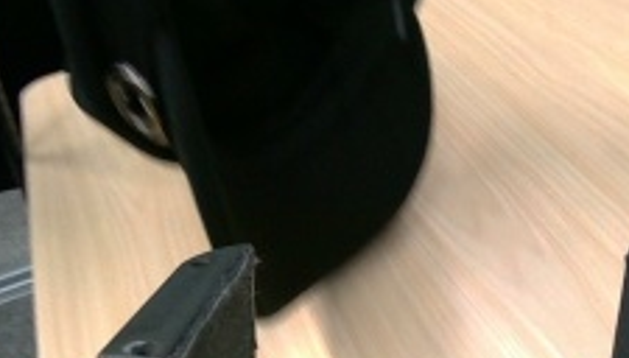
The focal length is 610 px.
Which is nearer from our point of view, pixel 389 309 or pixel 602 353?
pixel 602 353

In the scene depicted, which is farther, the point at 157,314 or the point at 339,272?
the point at 339,272

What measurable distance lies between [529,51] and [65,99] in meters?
0.37

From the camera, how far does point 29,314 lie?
1172 mm

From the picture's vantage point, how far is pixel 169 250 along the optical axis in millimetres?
366

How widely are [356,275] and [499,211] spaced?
92 millimetres

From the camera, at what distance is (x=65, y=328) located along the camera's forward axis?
333mm

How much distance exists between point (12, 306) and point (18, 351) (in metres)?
0.12

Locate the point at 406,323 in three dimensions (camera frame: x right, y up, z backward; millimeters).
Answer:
(46, -72, -295)

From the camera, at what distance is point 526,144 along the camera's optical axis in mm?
383

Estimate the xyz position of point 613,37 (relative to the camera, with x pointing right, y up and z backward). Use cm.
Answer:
(23.1, 10.9, -45.8)

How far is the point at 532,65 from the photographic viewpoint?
447 millimetres

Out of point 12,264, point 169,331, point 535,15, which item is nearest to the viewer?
point 169,331

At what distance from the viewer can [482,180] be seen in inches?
14.30

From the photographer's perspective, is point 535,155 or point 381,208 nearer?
point 381,208

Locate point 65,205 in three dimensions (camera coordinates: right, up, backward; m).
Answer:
(-0.161, -0.018, -0.415)

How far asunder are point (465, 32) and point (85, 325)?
35.9cm

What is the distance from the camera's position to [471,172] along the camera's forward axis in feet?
1.22

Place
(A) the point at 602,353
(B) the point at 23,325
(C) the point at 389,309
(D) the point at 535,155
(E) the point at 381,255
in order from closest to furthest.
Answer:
(A) the point at 602,353 → (C) the point at 389,309 → (E) the point at 381,255 → (D) the point at 535,155 → (B) the point at 23,325

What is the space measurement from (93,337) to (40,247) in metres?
0.09

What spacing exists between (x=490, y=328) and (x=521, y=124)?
0.549ft

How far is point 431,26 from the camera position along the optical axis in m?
0.52

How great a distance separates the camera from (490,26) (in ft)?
1.65
